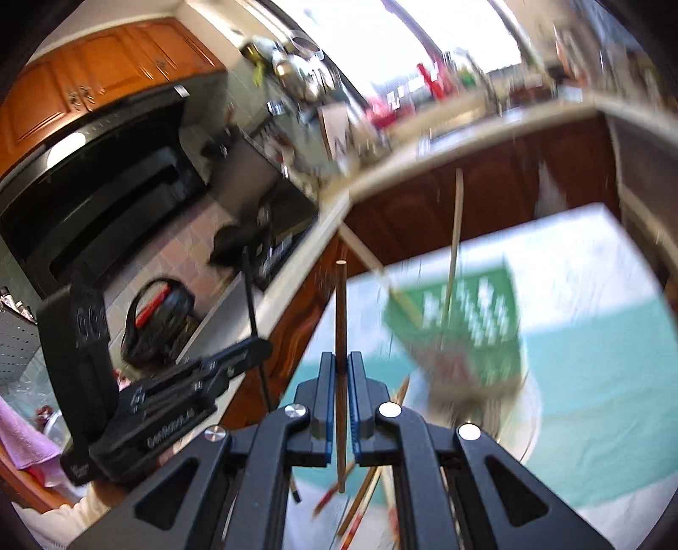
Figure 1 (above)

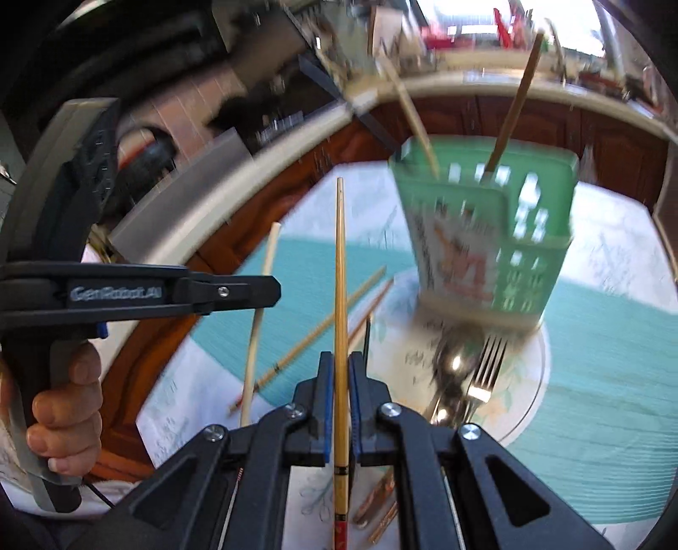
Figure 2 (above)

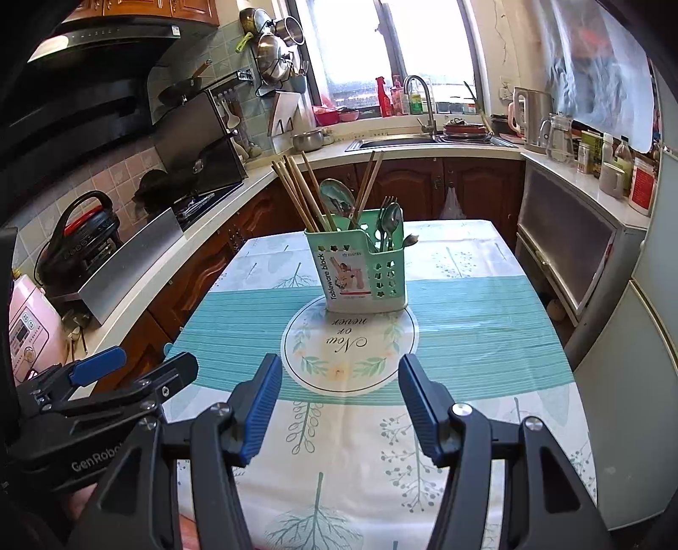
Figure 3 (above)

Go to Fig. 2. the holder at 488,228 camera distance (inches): 5.6
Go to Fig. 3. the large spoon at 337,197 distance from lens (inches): 13.2
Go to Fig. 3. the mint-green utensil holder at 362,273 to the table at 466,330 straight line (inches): 6.6
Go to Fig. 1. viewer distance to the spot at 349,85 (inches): 50.4
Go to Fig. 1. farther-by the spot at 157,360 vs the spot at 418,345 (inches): 11.6
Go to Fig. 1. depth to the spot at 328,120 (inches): 40.5
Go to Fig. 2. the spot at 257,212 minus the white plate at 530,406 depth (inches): 16.3
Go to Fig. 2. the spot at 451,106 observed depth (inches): 27.7
